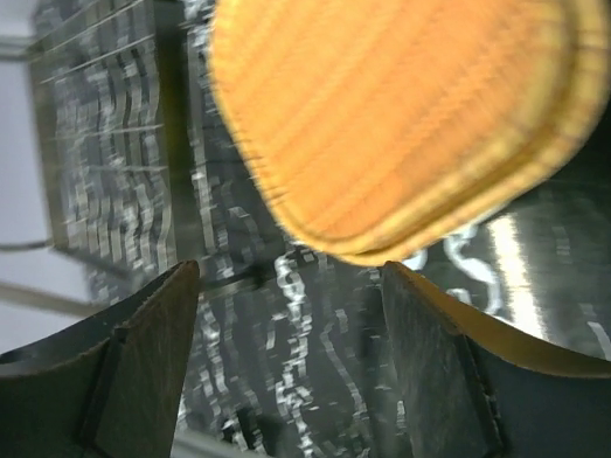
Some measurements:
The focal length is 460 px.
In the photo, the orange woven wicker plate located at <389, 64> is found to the right of the gripper.
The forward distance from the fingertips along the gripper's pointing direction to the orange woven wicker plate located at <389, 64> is 5.4 in.
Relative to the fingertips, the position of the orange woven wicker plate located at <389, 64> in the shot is higher.
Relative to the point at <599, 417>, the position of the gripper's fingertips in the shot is higher.
